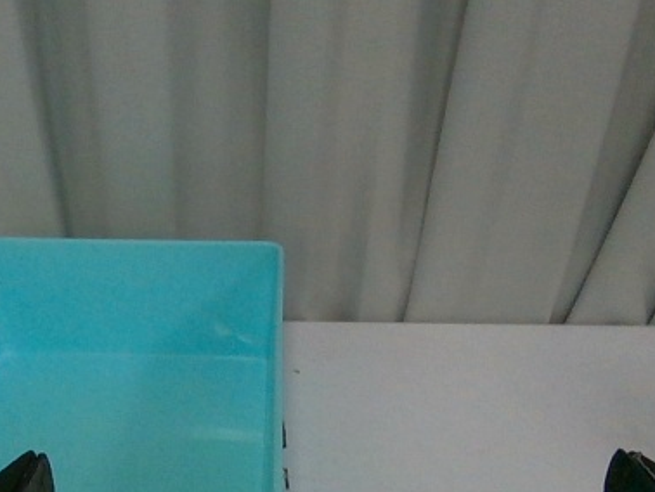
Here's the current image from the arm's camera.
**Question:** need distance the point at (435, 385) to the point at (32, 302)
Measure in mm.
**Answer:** Looks like 326 mm.

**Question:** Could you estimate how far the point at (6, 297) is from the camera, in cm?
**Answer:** Looks like 52.0 cm.

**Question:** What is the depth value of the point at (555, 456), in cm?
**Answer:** The camera is 49.0 cm from the point at (555, 456).

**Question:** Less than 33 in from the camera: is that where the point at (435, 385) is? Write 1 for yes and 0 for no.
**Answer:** 1

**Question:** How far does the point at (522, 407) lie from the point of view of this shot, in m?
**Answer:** 0.536 m, roughly.

